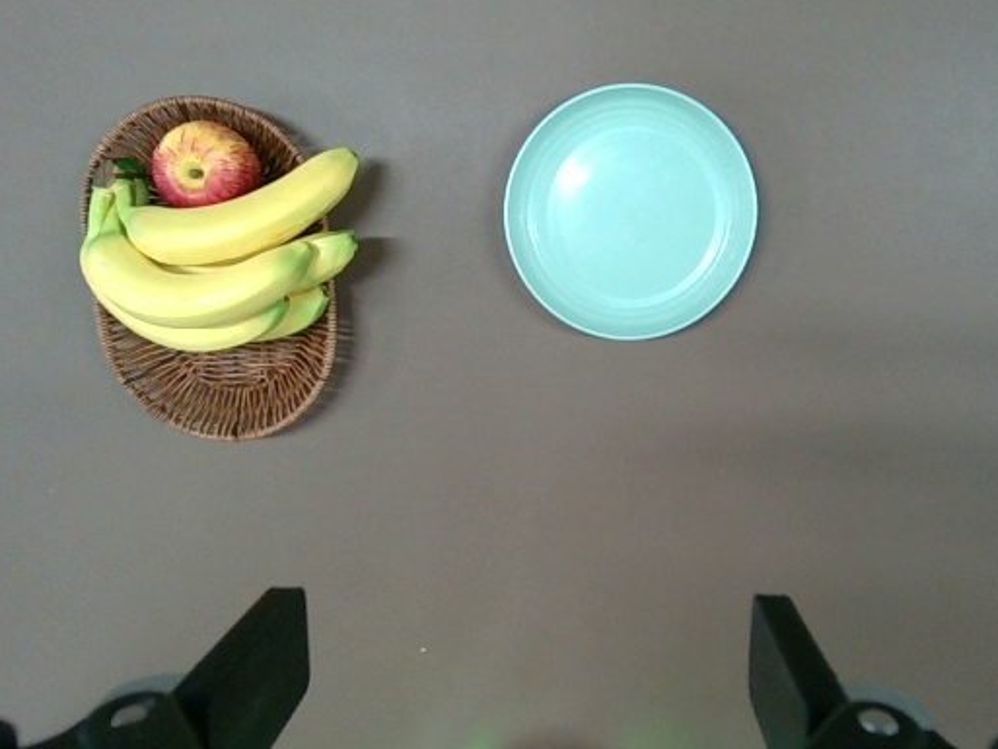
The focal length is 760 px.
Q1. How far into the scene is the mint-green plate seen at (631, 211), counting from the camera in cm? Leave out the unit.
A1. 61.1

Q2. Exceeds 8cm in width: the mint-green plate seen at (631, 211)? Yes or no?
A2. yes

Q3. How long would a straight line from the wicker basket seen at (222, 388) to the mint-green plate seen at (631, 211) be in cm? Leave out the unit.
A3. 38.4

